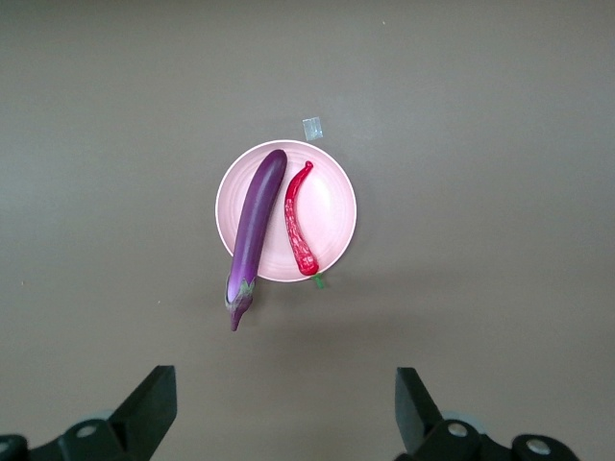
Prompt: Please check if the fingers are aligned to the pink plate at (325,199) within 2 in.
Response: no

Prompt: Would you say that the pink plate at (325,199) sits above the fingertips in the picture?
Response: yes

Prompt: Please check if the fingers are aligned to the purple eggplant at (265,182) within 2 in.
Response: no

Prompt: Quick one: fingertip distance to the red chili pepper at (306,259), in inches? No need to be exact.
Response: 14 in

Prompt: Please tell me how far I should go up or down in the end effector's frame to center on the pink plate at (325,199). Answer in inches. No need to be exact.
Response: 3 in up

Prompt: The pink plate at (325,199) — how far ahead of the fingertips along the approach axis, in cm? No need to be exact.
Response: 37 cm

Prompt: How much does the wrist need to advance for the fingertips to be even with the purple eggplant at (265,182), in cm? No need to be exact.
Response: 35 cm

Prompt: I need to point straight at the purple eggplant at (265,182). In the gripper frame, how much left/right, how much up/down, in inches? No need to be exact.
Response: 2 in to the left and 4 in up

